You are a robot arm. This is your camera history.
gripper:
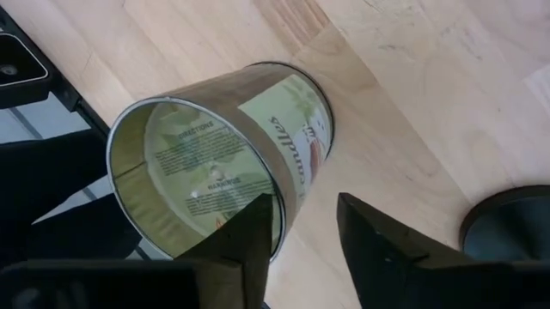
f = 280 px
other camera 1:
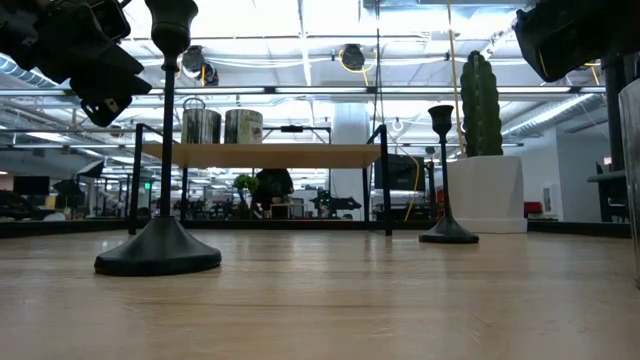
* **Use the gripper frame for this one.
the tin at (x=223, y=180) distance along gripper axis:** 0.015 m.
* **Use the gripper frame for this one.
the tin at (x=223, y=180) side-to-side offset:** Left by 0.034 m.
